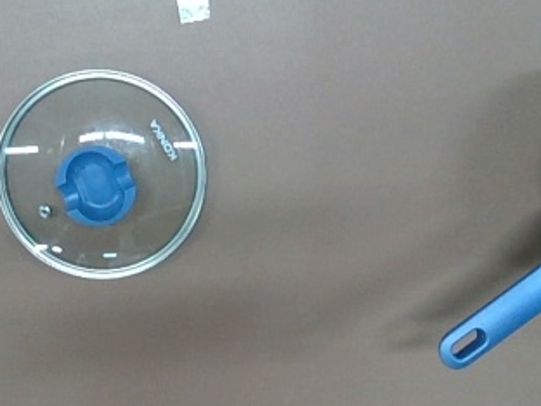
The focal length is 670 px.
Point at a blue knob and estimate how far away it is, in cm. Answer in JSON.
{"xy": [94, 181], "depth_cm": 49.8}
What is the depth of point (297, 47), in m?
0.541
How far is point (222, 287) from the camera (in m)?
0.573
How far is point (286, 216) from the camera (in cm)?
56.5
